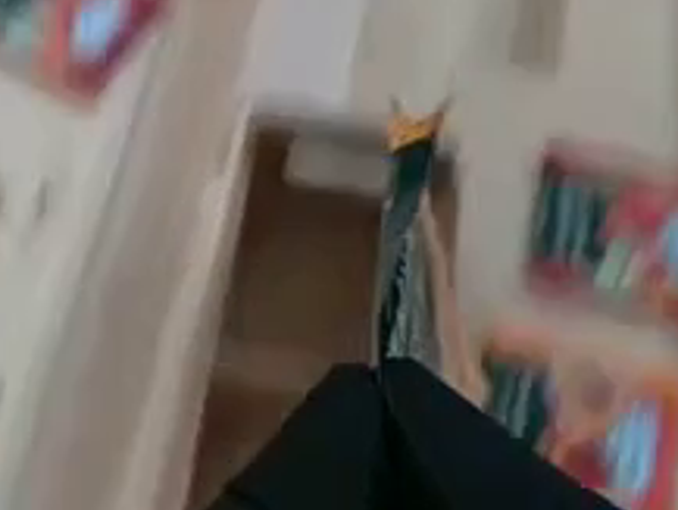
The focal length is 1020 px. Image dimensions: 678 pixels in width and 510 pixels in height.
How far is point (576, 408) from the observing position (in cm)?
36.5

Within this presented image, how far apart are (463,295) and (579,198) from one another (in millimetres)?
66

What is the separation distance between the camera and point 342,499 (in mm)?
74

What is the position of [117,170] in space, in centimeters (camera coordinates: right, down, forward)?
(-8.5, -3.2, 38.5)

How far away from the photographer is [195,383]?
1.147 feet

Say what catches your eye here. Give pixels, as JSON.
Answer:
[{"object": "packet", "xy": [410, 242]}]

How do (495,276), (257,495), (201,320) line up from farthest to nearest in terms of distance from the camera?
(495,276) → (201,320) → (257,495)

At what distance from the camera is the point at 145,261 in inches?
14.56

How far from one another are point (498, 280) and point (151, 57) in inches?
6.51

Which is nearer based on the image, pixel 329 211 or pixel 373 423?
pixel 373 423

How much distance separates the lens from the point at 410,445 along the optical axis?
0.280ft

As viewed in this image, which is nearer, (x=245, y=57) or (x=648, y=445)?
(x=648, y=445)

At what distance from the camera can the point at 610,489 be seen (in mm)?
353

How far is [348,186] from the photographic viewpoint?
370 millimetres

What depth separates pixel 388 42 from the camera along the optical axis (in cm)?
42.9

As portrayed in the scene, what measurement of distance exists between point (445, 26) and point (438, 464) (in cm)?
37.7

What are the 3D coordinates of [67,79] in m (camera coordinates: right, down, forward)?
(-0.109, -0.070, 0.398)

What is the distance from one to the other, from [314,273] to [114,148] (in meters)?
0.10
